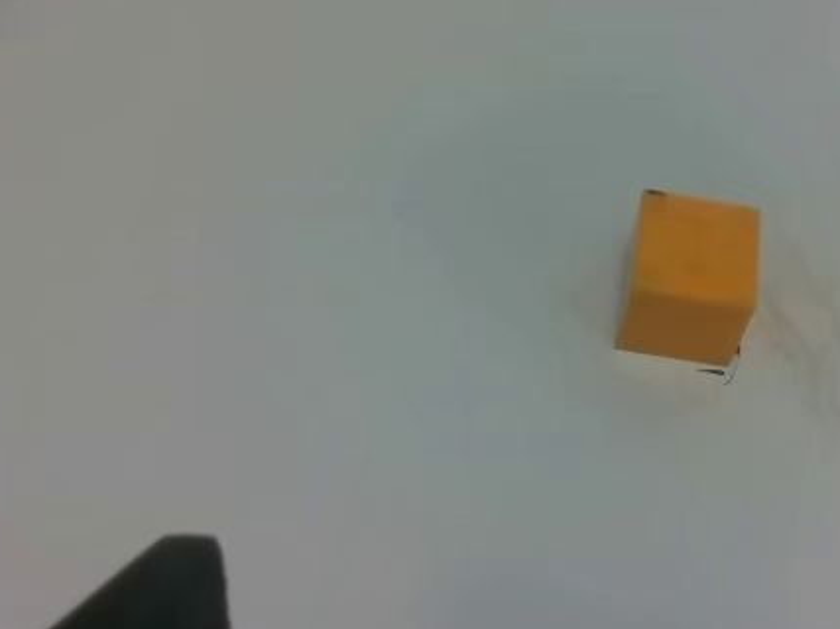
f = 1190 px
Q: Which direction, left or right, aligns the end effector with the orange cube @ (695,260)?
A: right
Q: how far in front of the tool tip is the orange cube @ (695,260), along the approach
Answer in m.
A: 0.24
